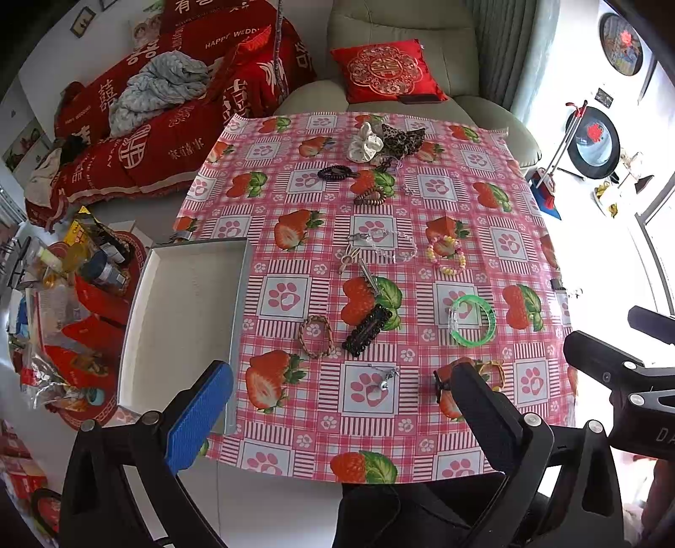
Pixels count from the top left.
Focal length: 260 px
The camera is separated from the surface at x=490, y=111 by 0.746 m.
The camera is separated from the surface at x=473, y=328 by 0.338 m.
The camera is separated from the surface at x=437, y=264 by 0.378 m.
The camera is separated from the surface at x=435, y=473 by 0.257 m.
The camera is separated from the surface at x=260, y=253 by 0.407 m.
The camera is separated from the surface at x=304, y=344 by 0.341 m.
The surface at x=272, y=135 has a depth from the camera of 0.560 m.
